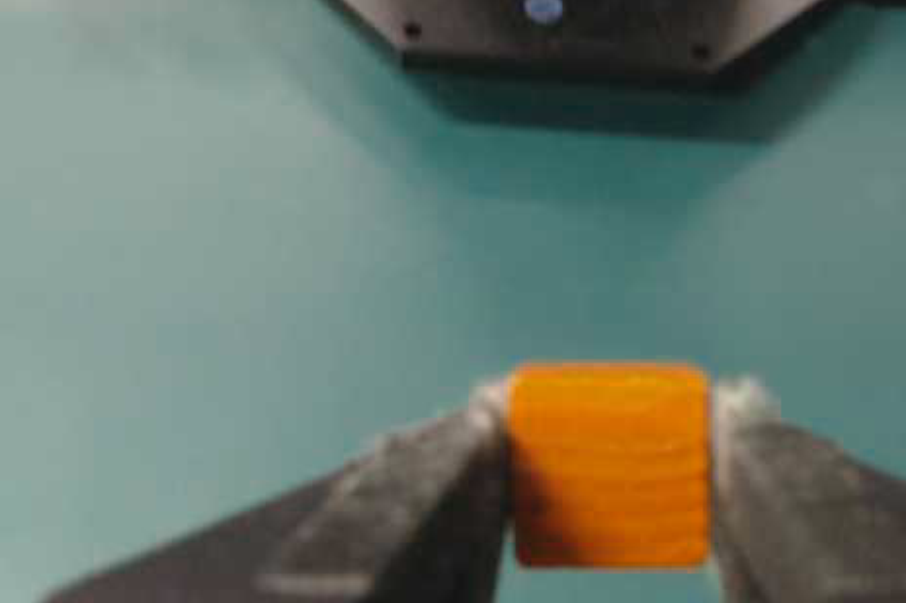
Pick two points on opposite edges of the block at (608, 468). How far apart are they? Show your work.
Real size ≈ 2.4 cm
Endpoints: (608, 363), (608, 568)
Size in the image = 568 − 363 = 205 px
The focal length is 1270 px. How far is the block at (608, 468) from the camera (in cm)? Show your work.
Distance from the camera = focal length × real size ÷ size in the image = 1270 × 2.4 ÷ 205 = 14.9 cm
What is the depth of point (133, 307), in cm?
29.8
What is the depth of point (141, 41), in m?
0.340
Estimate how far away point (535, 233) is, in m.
0.318
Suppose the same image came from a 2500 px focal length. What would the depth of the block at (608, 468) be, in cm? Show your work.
Distance from the camera = focal length × real size ÷ size in the image = 2500 × 2.4 ÷ 205 = 29.3 cm
